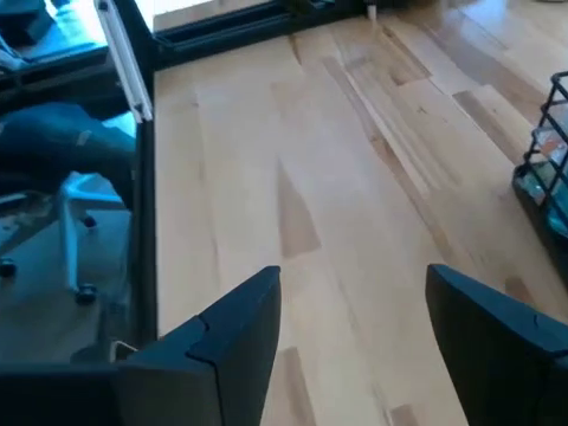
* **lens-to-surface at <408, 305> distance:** 26 cm
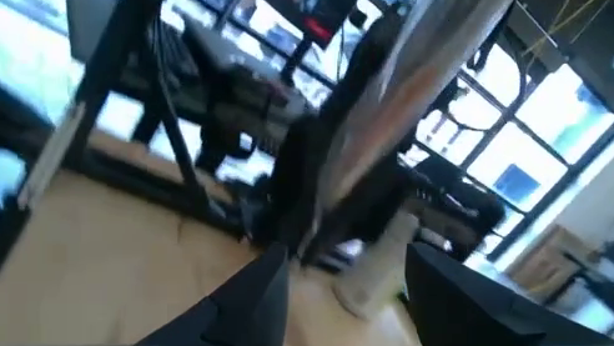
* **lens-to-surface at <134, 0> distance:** 51 cm
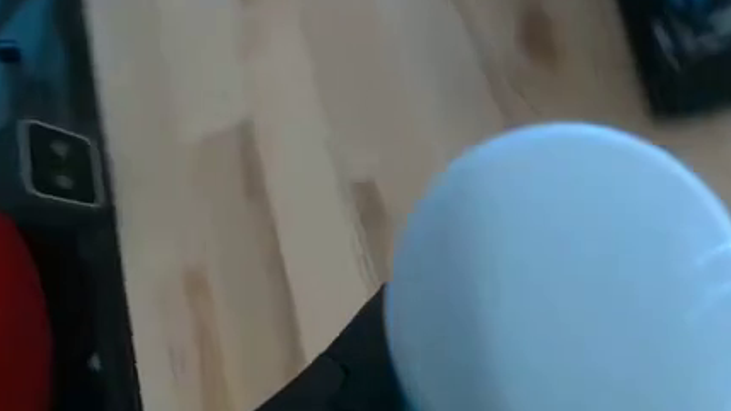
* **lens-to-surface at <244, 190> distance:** 30 cm
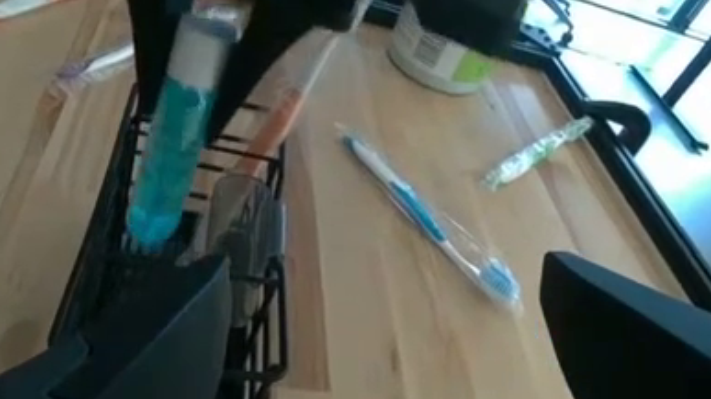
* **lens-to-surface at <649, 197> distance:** 55 cm
